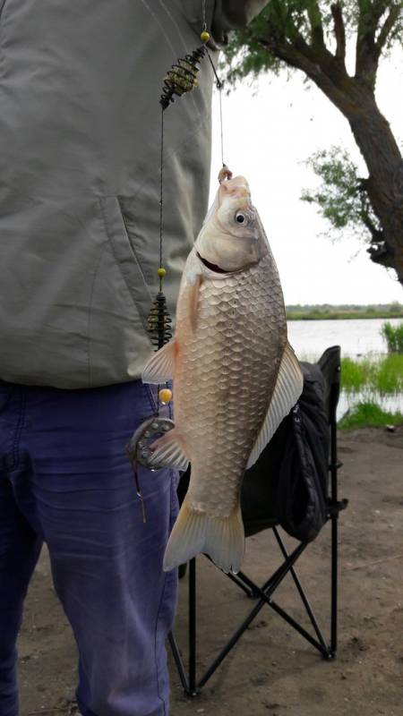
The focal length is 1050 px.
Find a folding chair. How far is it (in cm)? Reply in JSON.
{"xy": [284, 568], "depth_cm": 232.1}
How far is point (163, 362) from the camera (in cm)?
133.4
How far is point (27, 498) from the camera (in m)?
1.536
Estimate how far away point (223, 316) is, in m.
1.327
